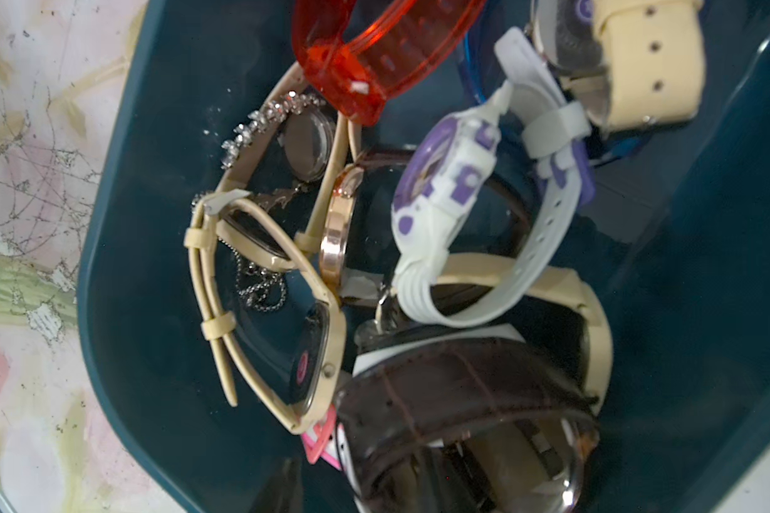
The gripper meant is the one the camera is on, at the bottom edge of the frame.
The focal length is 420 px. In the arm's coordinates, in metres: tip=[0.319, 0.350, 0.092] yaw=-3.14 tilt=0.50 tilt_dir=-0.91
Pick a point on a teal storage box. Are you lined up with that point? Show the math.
Teal storage box: pixel (737, 329)
Going straight down, the gripper lands at: (361, 477)
Offset right in the picture ≈ 0.076 m
Offset up in the picture ≈ 0.034 m
Picture right, in the arm's axes = (cos(yaw), sin(yaw)) = (cos(-3.14), sin(-3.14)) = (-1.000, -0.002)
Picture up, in the arm's axes = (-sin(yaw), cos(yaw)) = (0.002, -1.000)
Move = offset right × picture right + offset up × picture up = 0.076 × (-1.000, -0.002) + 0.034 × (0.002, -1.000) = (-0.076, -0.034) m
Goal = tip + move = (0.319, 0.350) + (-0.076, -0.034) = (0.243, 0.316) m
Distance to move = √((-0.076)² + (-0.034)²) = 0.083 m
Lined up (within 0.02 m)? 0.083 ≥ 0.02, so no
